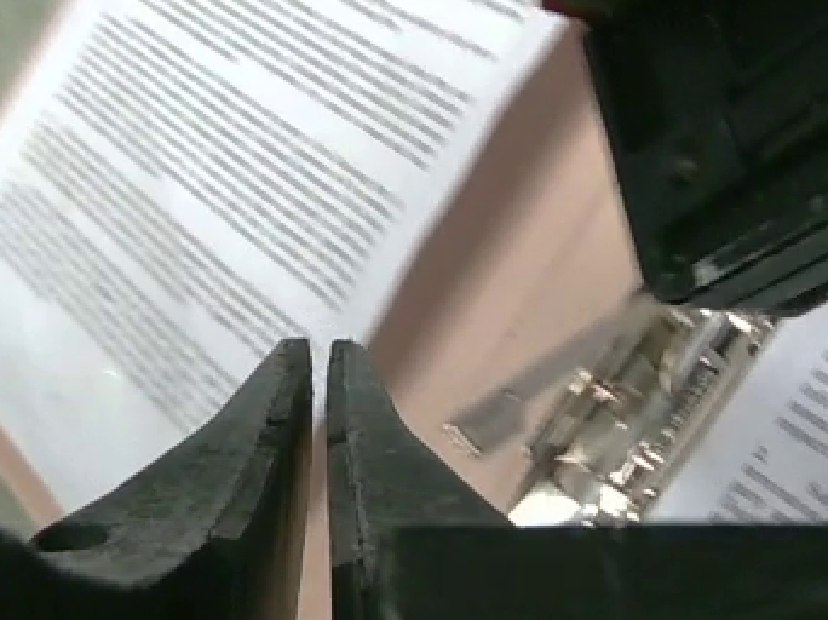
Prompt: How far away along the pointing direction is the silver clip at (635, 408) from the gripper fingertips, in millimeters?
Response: 33 millimeters

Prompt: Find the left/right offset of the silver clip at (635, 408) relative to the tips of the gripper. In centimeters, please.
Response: right 7.2 centimeters

